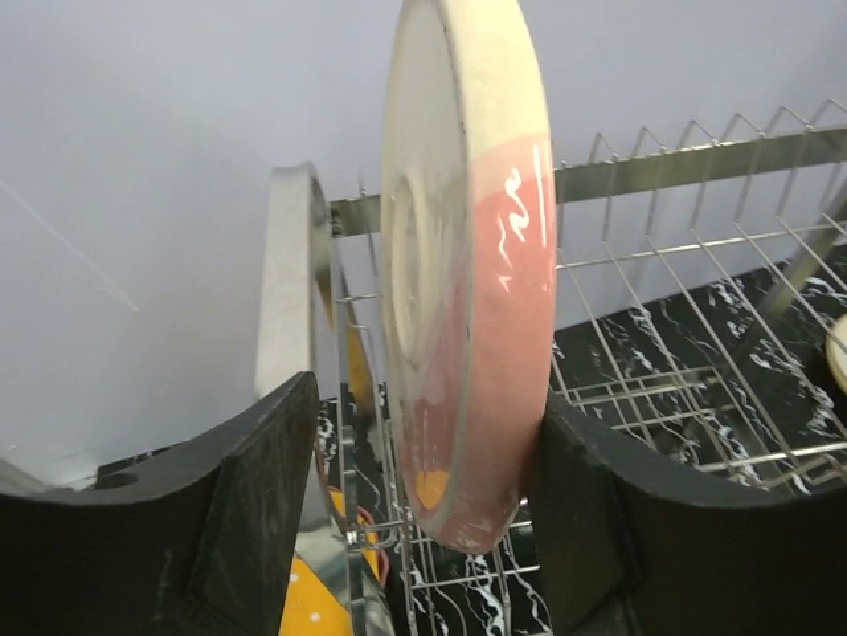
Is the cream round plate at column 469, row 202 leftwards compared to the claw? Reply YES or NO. NO.
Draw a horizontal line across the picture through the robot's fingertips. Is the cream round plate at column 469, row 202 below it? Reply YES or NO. NO.
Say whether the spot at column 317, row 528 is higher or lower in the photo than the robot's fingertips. Lower.
